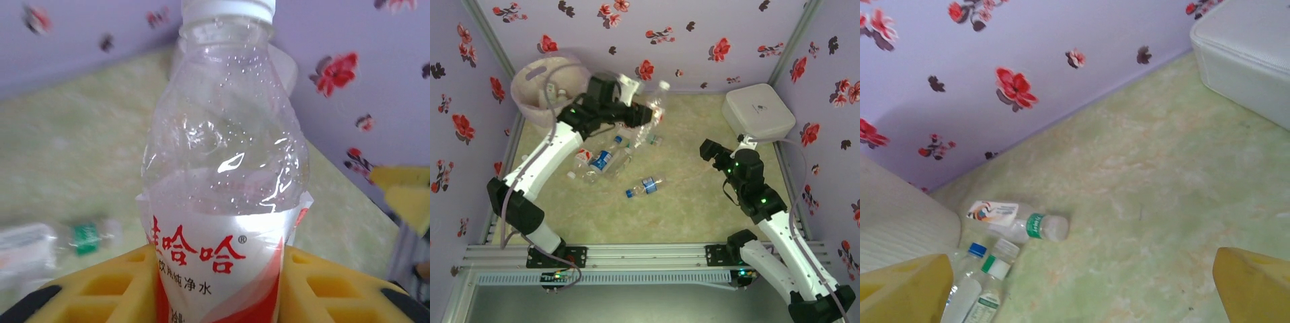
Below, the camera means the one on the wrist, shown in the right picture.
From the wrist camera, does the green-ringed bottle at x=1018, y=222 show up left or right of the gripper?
left
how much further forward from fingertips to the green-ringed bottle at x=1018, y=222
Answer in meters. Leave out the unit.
0.282
